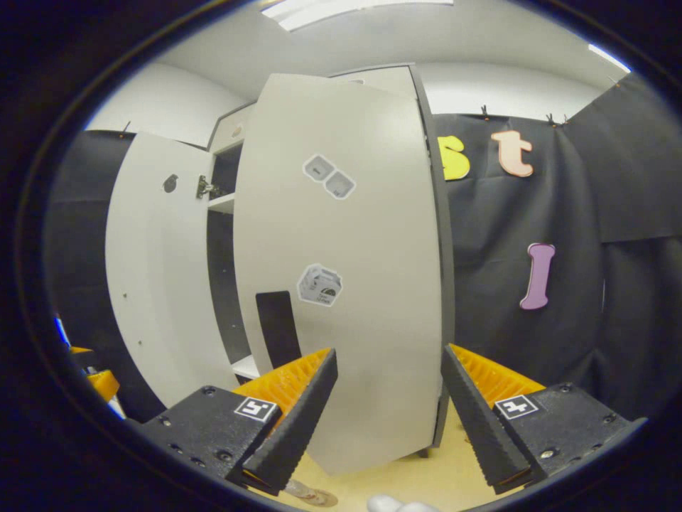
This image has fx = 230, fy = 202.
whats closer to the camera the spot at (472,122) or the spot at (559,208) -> The spot at (559,208).
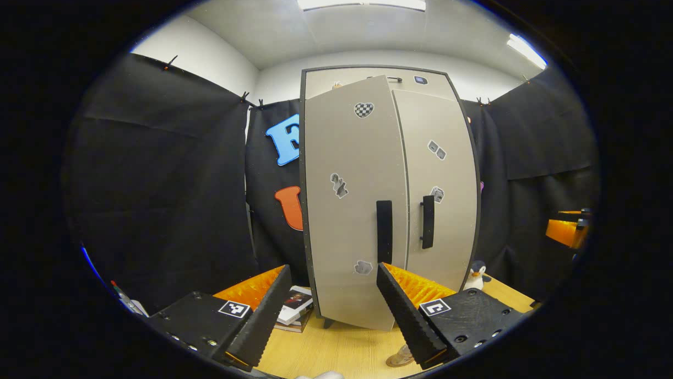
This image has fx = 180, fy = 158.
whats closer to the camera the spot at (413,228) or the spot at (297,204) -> The spot at (413,228).
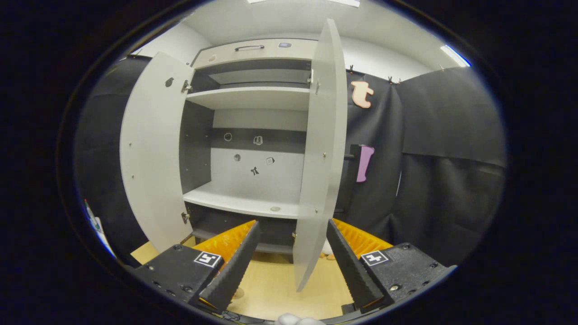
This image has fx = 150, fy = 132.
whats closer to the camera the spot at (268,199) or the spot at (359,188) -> The spot at (268,199).
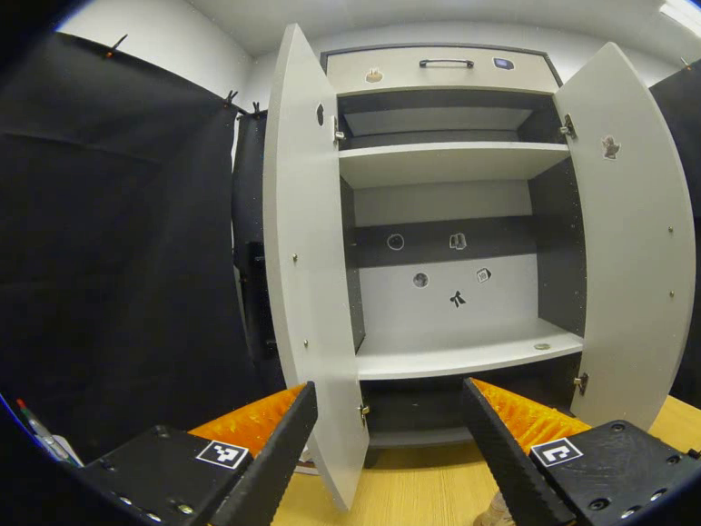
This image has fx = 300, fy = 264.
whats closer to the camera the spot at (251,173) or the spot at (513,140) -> The spot at (513,140).
